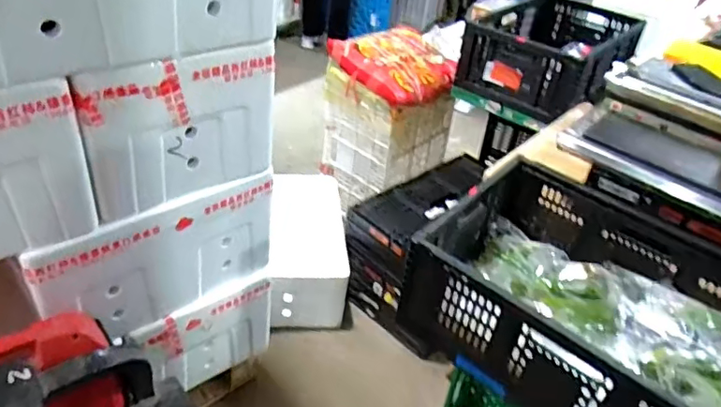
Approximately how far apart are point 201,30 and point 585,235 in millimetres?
815

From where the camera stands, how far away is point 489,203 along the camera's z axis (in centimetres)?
110.5

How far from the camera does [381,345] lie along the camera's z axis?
63.45 inches

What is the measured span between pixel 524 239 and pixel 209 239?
658 mm

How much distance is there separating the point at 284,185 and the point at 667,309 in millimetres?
1092

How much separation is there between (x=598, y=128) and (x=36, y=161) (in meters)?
1.033

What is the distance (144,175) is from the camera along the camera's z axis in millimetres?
959

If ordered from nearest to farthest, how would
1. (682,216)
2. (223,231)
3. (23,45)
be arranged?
(23,45) < (682,216) < (223,231)

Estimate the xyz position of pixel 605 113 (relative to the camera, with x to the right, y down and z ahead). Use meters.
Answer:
(0.512, -0.189, 1.156)

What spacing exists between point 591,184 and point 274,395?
96.0 centimetres

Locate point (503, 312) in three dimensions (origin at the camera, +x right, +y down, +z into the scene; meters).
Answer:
(0.224, 0.171, 0.867)

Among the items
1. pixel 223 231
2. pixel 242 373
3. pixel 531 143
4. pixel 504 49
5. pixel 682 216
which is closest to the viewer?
pixel 682 216

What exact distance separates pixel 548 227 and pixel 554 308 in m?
0.200

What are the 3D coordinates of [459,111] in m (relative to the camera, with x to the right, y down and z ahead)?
(0.468, -0.437, 2.621)

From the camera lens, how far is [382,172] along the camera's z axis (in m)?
1.774

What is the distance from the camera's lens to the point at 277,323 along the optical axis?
5.173 ft

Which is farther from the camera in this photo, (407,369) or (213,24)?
(407,369)

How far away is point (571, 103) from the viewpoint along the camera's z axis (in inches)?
61.34

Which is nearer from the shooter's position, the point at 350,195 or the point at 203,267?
the point at 203,267

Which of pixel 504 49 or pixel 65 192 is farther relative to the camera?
pixel 504 49

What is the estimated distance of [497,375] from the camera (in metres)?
0.930

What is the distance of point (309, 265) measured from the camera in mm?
1547

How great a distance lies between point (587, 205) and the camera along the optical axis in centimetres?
109.5
